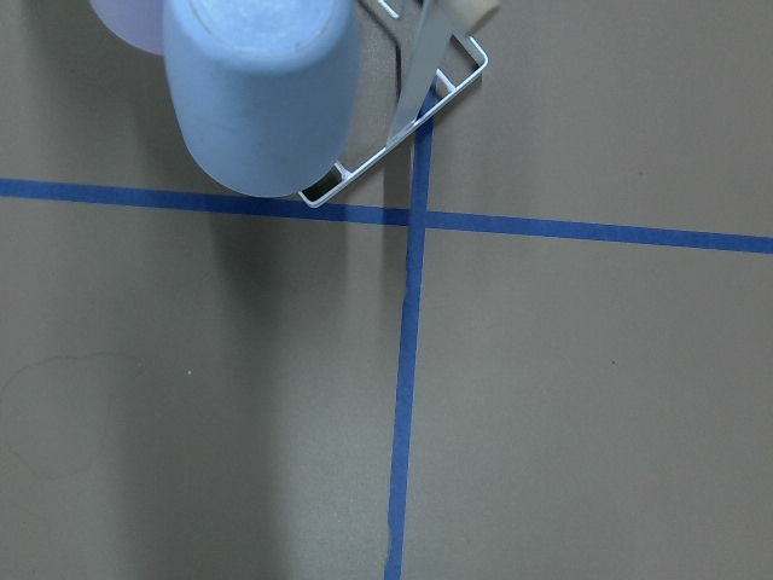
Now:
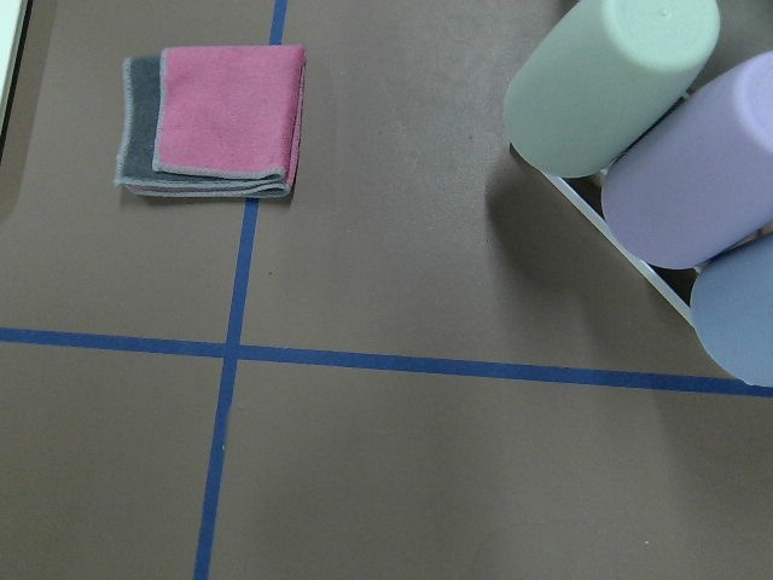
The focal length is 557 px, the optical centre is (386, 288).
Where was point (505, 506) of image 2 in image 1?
[37, 339]
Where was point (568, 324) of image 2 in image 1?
[117, 136]
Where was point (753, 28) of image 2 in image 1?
out of view
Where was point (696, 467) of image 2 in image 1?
[248, 294]
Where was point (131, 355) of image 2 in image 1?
out of view
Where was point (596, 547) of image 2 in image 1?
[136, 378]
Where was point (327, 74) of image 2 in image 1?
out of view
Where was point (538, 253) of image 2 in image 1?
[85, 48]
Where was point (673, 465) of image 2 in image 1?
[224, 293]
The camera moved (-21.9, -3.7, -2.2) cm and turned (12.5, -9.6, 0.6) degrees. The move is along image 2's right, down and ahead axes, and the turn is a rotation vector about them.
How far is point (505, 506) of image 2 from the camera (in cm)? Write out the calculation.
In image 1: (37, 339)
Lens distortion: small
With the camera's turn undone = (37, 339) rotated by (-12.5, 9.6, -0.6) degrees = (145, 459)
Parallax in x = 145 - 505 = -360 px
Pixels from centre = 145 - 386 = -241 px
Depth = (focal length · move right - pixels from centre · move ahead) / parallax = (557 · (-21.9) - (-241) · (-2.2)) / (-360) = (-12198.3 - 530.2) / (-360) = -12728.5 / (-360) = 35.4 cm
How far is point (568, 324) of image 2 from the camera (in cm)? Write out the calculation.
In image 1: (117, 136)
Lens distortion: small
With the camera's turn undone = (117, 136) rotated by (-12.5, 9.6, -0.6) degrees = (230, 269)
Parallax in x = 230 - 568 = -338 px
Pixels from centre = 230 - 386 = -156 px
Depth = (focal length · move right - pixels from centre · move ahead) / parallax = (557 · (-21.9) - (-156) · (-2.2)) / (-338) = (-12198.3 - 343.2) / (-338) = -12541.5 / (-338) = 37.1 cm
